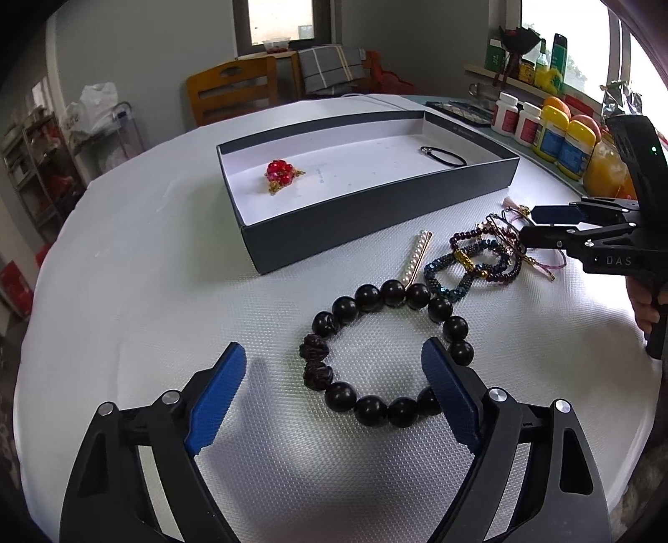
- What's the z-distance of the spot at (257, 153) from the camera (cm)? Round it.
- Its depth is about 25 centimetres.
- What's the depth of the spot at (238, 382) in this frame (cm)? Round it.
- 10 centimetres or so.
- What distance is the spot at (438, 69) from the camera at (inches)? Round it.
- About 32 inches.
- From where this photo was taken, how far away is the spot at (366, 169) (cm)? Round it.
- Maybe 25 centimetres.
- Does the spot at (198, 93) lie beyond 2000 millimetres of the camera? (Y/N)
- N
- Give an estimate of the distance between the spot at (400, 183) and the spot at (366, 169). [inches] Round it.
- They're about 4 inches apart.
